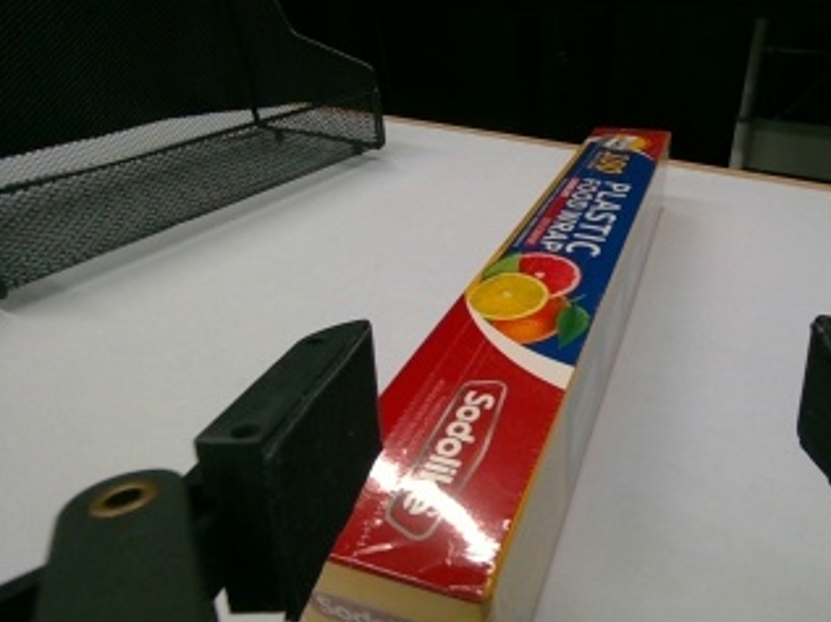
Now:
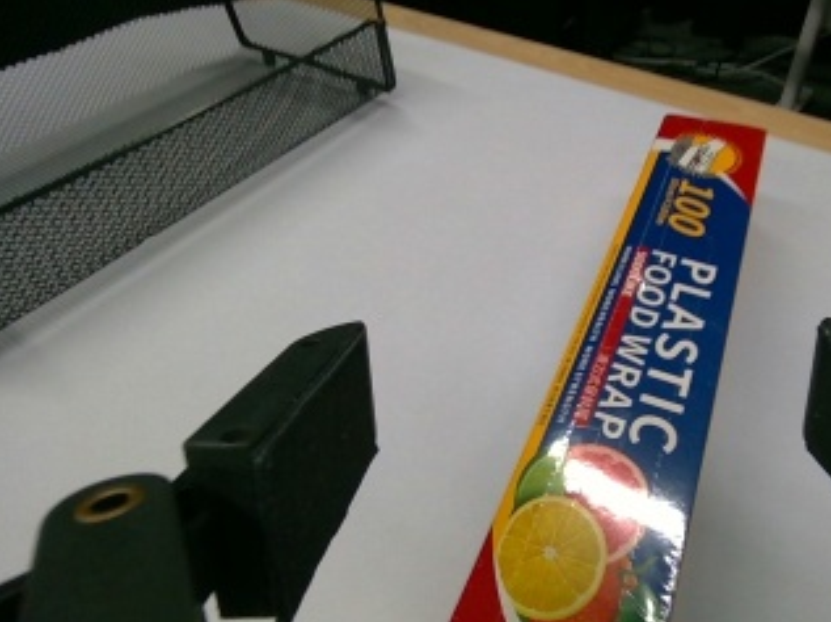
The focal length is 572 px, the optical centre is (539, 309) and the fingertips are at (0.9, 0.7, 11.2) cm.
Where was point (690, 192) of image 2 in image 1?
[612, 156]
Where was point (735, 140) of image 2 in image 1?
[645, 136]
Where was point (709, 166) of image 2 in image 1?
[626, 146]
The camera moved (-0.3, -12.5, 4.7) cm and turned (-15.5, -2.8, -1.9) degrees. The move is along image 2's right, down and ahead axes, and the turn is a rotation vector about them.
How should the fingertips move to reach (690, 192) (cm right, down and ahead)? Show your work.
Match in image 1: (612, 156)
Lens distortion: small
Without the rotation = (612, 156) rotated by (15.5, 2.8, 1.9) degrees = (660, -26)
Parallax in y = -26 - 192 = -218 px
Pixels from centre = -26 - 309 = -335 px
Depth = (focal length * move down - pixels from centre * move ahead) / parallax = (572 * (-12.5) - (-335) * 4.7) / (-218) = (-7150 - (-1574.5)) / (-218) = -5575.5 / (-218) = 25.6 cm
Right of the camera = (x - centre x) * depth / focal length = (690 - 539) * 25.6 / 572 = 6.8 cm
Down from the camera = (y - centre y) * depth / focal length = (192 - 309) * 25.6 / 572 = -5.2 cm
Offset = (right, down, depth) - fingertips = (6.8, -5.2, 25.6) - (0.9, 0.7, 11.2) = (5.9, -5.9, 14.4) cm
Between the fingers? no
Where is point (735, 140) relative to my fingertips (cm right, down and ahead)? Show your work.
Match in image 1: (645, 136)
Lens distortion: small
Without the rotation = (645, 136) rotated by (15.5, 2.8, 1.9) degrees = (700, -51)
Parallax in y = -51 - 140 = -191 px
Pixels from centre = -51 - 309 = -360 px
Depth = (focal length * move down - pixels from centre * move ahead) / parallax = (572 * (-12.5) - (-360) * 4.7) / (-191) = (-7150 - (-1692)) / (-191) = -5458 / (-191) = 28.6 cm
Right of the camera = (x - centre x) * depth / focal length = (735 - 539) * 28.6 / 572 = 9.8 cm
Down from the camera = (y - centre y) * depth / focal length = (140 - 309) * 28.6 / 572 = -8.5 cm
Offset = (right, down, depth) - fingertips = (9.8, -8.5, 28.6) - (0.9, 0.7, 11.2) = (8.9, -9.2, 17.4) cm
Between the fingers? no
